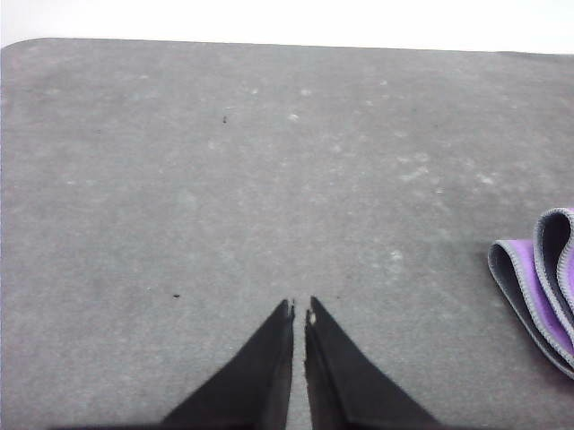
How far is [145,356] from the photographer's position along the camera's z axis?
22.4 cm

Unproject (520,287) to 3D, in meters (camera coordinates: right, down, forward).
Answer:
(0.143, 0.047, 0.265)

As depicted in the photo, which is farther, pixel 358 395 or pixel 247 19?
pixel 247 19

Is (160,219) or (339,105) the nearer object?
(160,219)

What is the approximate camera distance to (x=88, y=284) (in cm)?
26.2

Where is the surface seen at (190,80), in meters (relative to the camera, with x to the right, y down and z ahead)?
(-0.143, -0.179, 0.543)

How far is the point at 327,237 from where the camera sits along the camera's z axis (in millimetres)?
309

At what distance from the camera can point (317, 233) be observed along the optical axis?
313 mm

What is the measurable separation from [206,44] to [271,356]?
671mm

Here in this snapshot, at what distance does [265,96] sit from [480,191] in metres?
0.282

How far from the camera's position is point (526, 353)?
0.781 feet

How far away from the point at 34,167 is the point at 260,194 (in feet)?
0.669

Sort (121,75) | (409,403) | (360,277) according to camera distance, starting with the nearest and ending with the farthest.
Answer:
(409,403) → (360,277) → (121,75)

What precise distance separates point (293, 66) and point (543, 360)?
0.499 m

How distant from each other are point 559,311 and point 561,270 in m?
0.032

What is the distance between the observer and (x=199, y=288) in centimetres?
26.3

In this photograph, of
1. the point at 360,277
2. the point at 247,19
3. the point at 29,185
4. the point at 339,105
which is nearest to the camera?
the point at 360,277

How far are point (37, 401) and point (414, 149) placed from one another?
372 mm

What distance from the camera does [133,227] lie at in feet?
1.007

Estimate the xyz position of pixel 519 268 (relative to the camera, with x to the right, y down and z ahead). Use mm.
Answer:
(140, 34, 259)

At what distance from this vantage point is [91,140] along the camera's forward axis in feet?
1.329

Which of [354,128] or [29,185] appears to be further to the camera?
[354,128]

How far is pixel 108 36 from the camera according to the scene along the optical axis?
0.662 meters
